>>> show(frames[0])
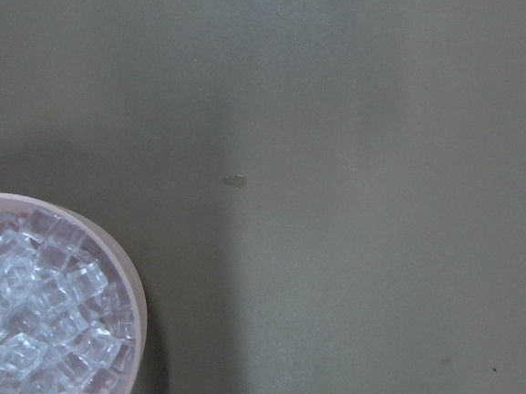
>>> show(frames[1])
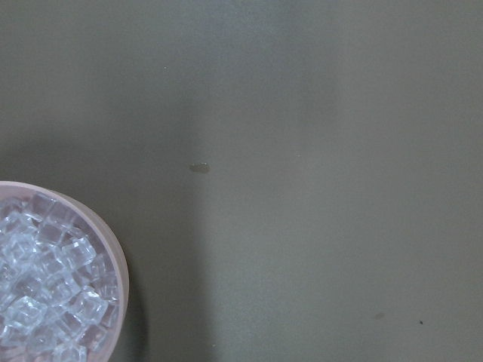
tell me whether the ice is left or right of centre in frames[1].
left

